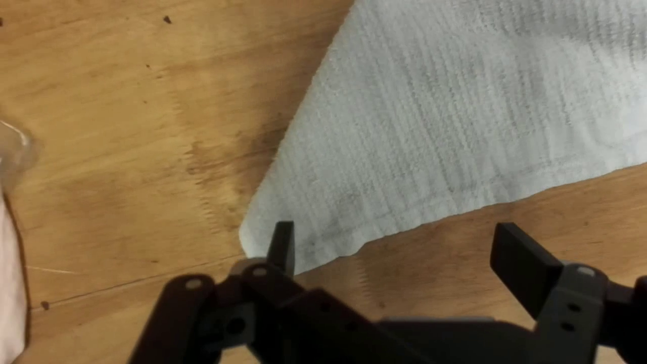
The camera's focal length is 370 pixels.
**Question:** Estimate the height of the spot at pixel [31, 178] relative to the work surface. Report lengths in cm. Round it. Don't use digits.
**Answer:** Zero centimetres.

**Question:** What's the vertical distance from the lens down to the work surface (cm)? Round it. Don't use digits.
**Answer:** Twenty-two centimetres.

